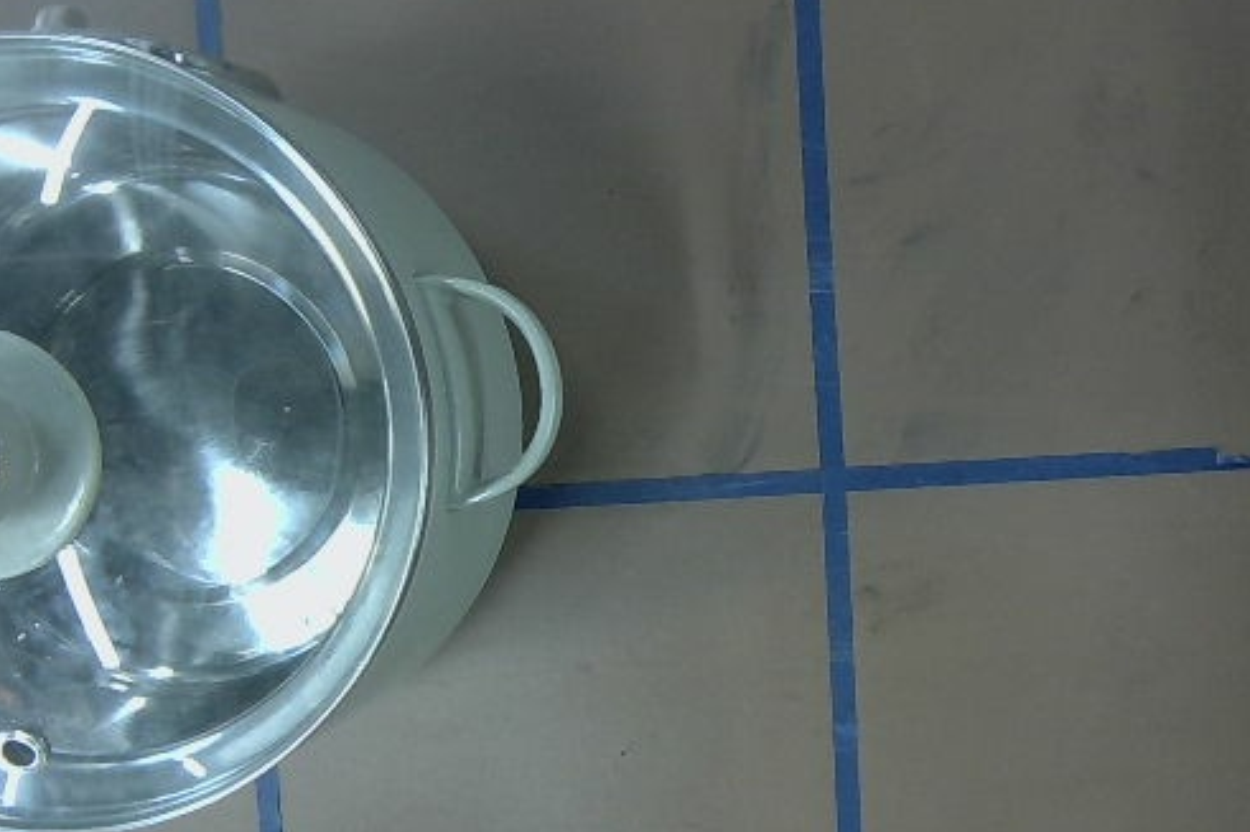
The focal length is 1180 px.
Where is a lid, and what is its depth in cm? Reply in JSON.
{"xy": [171, 433], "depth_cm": 42.4}
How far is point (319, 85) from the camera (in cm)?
47.5
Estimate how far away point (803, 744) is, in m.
0.488
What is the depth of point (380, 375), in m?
0.366
